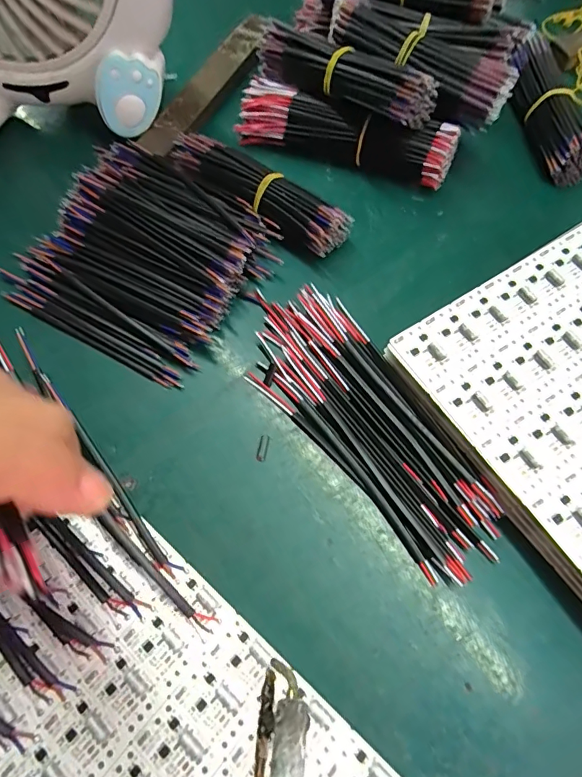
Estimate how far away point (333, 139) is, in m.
0.36
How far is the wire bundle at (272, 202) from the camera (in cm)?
34.9
